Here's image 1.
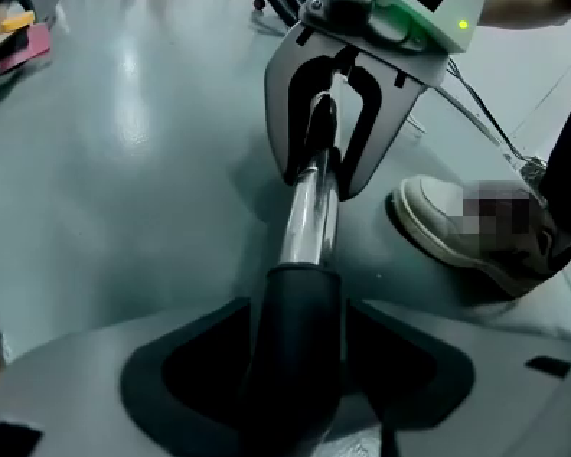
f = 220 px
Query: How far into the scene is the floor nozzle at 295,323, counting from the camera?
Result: ~9.6 centimeters.
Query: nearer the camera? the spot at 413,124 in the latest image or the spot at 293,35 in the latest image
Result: The spot at 293,35 in the latest image.
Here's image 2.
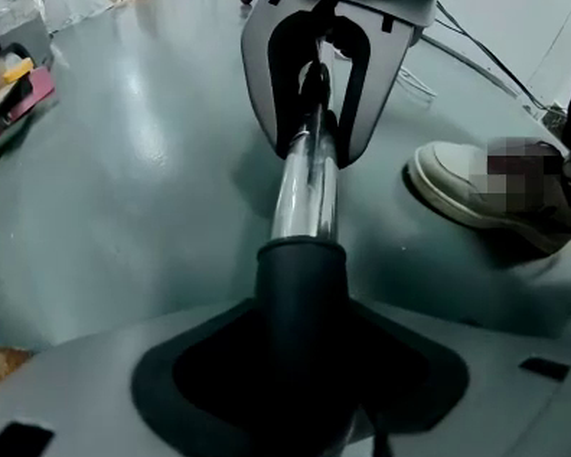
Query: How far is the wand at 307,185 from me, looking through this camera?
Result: ~10.9 centimeters.
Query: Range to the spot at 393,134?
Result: ~27.9 centimeters.
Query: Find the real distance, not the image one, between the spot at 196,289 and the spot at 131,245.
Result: ~7.8 centimeters.
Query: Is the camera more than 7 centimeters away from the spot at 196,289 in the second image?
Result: Yes.
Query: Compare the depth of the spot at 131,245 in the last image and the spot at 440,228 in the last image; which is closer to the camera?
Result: The spot at 131,245 in the last image.
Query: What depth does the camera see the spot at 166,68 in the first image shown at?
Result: ~28.4 centimeters.
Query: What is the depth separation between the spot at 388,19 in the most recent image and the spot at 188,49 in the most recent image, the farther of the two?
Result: ~29.5 centimeters.
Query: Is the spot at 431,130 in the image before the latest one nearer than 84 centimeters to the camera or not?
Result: Yes.
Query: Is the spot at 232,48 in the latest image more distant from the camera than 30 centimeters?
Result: Yes.
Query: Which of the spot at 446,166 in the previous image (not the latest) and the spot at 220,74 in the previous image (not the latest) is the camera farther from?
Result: The spot at 446,166 in the previous image (not the latest).
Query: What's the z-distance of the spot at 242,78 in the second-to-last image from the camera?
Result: ~32.0 centimeters.
